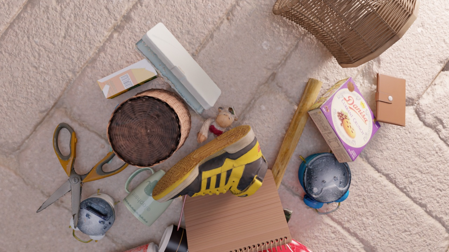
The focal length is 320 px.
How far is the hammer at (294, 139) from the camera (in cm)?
74.0
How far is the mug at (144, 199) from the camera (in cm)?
70.2
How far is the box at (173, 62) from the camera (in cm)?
67.1
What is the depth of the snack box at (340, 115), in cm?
73.3
